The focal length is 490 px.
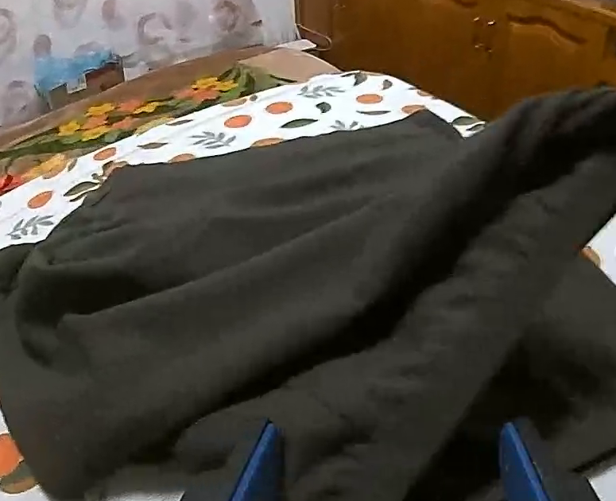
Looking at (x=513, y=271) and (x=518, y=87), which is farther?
(x=518, y=87)

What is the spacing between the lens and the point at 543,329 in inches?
6.98

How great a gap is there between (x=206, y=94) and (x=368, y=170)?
99.8 centimetres

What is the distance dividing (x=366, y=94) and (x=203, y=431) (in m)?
0.310

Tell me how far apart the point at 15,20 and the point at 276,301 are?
6.453 feet

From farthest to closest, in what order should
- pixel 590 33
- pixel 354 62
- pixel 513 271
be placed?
pixel 354 62
pixel 590 33
pixel 513 271

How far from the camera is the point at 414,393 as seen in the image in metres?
0.127

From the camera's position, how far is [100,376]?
0.166m

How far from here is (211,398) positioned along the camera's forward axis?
156 mm

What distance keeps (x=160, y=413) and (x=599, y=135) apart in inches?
6.49

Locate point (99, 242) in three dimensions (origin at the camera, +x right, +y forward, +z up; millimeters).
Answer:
(-99, 219, 6)

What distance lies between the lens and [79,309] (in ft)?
0.623

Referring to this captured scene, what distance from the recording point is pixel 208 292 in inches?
7.13

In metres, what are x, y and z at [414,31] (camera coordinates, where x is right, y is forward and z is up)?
(0.328, 1.515, 0.747)

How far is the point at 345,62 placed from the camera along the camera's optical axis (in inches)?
75.83

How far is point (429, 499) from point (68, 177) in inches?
12.29

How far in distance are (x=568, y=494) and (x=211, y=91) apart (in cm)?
122.1

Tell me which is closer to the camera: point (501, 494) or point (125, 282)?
point (501, 494)

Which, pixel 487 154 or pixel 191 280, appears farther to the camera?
pixel 191 280

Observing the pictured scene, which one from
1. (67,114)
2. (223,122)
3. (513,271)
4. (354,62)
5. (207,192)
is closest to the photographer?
(513,271)

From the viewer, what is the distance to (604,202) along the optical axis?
12.4 cm

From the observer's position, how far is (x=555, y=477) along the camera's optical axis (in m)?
0.079

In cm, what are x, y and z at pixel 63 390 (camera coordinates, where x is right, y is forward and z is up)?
(-9.5, 16.5, -4.9)
